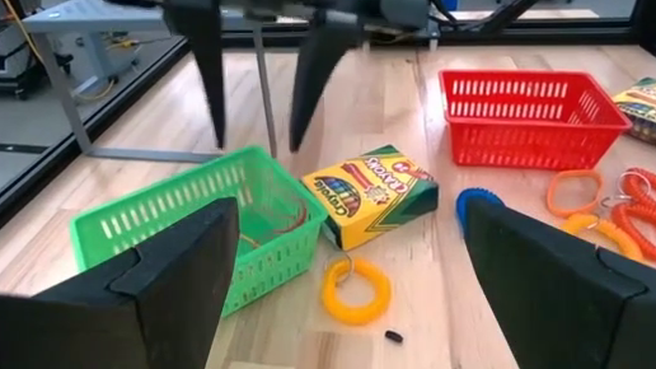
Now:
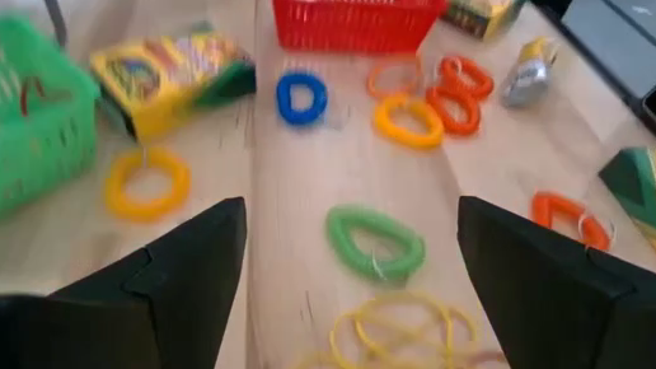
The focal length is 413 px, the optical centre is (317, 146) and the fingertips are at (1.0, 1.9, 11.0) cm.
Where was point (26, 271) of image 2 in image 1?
[269, 362]
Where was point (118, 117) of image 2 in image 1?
[327, 228]
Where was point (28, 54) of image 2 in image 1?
[266, 177]
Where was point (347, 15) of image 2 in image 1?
[519, 135]
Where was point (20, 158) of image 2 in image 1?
[270, 265]
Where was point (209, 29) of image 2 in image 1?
[393, 151]
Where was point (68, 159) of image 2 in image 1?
[295, 265]
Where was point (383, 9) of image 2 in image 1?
[556, 128]
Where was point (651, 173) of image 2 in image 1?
out of view
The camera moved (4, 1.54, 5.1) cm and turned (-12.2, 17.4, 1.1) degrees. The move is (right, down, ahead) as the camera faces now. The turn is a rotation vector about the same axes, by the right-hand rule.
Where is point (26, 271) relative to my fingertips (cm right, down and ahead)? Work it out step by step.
Match in image 1: (269, 362)
Lens distortion: small
Without the rotation = (269, 362) rotated by (12.2, -17.4, -1.1) degrees = (146, 274)
Disparity in x = 146 − 26 = 120 px
Pixels from centre = 146 − 317 = -171 px
Depth = (focal length × move right − pixels from centre × move ahead) ÷ disparity = (413 × 4 − (-171) × 5.1) ÷ 120 = (1652 − (-872.1)) ÷ 120 = 2524.1 ÷ 120 = 21.0 cm
Right of the camera ≈ -15.0 cm
Down from the camera ≈ 6.4 cm
Offset = (right, down, depth) − fingertips = (-15.0, 6.4, 21.0) − (1.0, 1.9, 11.0) = (-16.0, 4.5, 10.0) cm
Is that point where the fingertips would close? no
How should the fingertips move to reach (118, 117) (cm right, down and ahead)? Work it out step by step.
Match in image 1: (327, 228)
Lens distortion: small
Without the rotation = (327, 228) rotated by (12.2, -17.4, -1.1) degrees = (200, 141)
Disparity in x = 200 − 118 = 82 px
Pixels from centre = 200 − 317 = -117 px
Depth = (focal length × move right − pixels from centre × move ahead) ÷ disparity = (413 × 4 − (-117) × 5.1) ÷ 82 = (1652 − (-596.7)) ÷ 82 = 2248.7 ÷ 82 = 27.4 cm
Right of the camera = (x − centre x) × depth ÷ focal length = (118 − 317) × 27.4 ÷ 413 = -13.2 cm
Down from the camera = (y − centre y) × depth ÷ focal length = (117 − 146) × 27.4 ÷ 413 = -1.9 cm
Offset = (right, down, depth) − fingertips = (-13.2, -1.9, 27.4) − (1.0, 1.9, 11.0) = (-14.2, -3.8, 16.4) cm
Is that point where the fingertips would close? no
